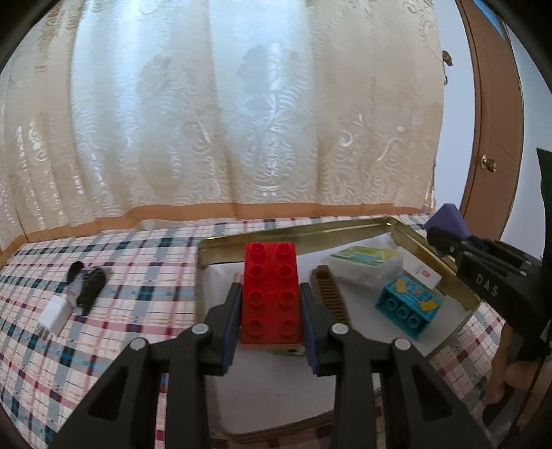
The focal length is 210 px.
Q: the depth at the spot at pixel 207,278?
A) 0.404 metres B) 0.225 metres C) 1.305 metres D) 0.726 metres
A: B
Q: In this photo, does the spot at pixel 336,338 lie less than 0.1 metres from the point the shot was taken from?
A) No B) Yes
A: B
